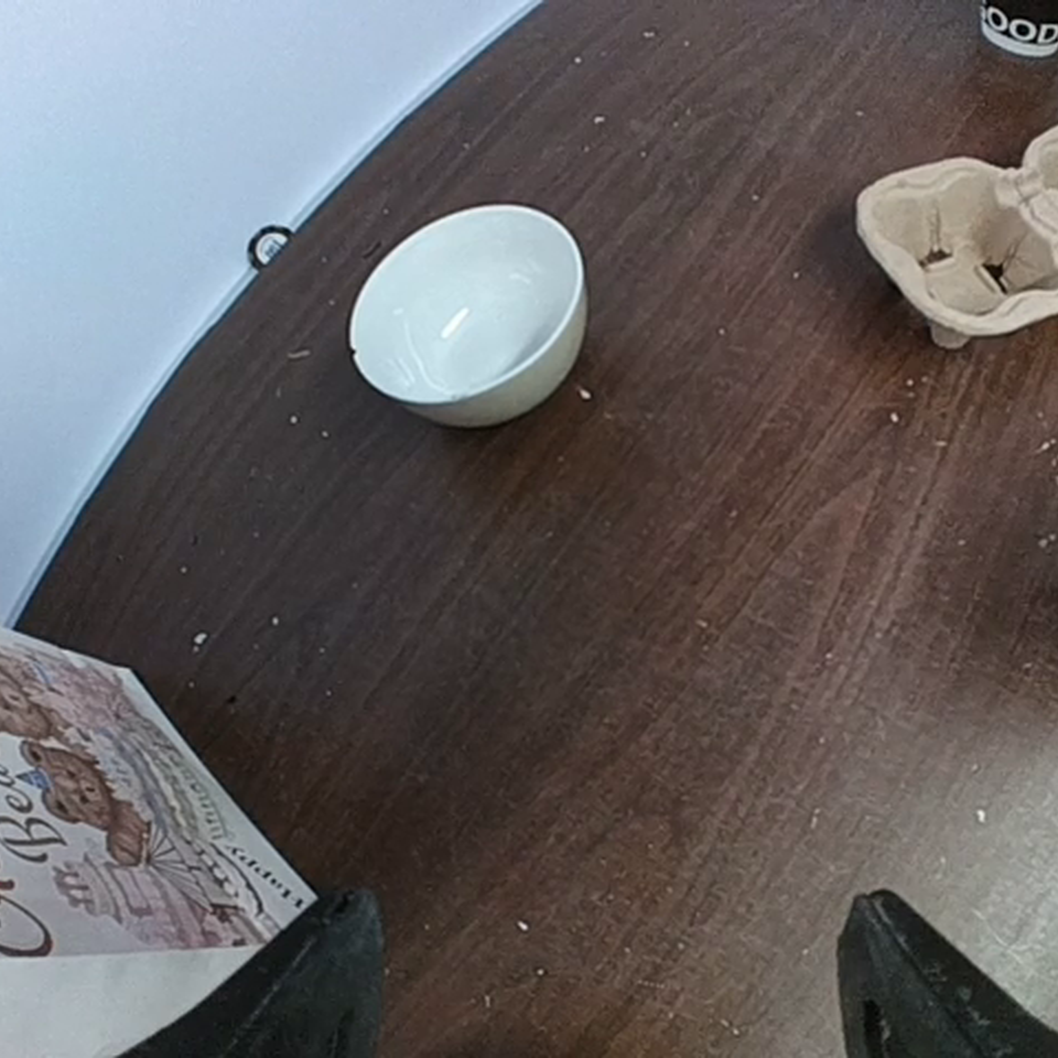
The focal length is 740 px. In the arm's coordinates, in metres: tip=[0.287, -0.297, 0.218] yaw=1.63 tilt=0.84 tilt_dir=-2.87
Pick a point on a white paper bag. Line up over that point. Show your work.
White paper bag: pixel (12, 860)
Where the gripper would land: (729, 872)
Offset right in the picture ~ -0.194 m
Offset up in the picture ~ -0.013 m
Picture right, in the arm's axes = (cos(yaw), sin(yaw)) = (cos(1.63), sin(1.63)) = (-0.059, 0.998)
Picture up, in the arm's axes = (-sin(yaw), cos(yaw)) = (-0.998, -0.059)
Move = offset right * picture right + offset up * picture up = -0.194 * (-0.059, 0.998) + (-0.013) * (-0.998, -0.059) = (0.024, -0.193) m
New position = tip + move = (0.287, -0.297) + (0.024, -0.193) = (0.311, -0.490) m
Length of the move = sqrt(0.024**2 + (-0.193)**2) = 0.194 m
Already lined up (within 0.02 m)? 0.194 >= 0.02, so no
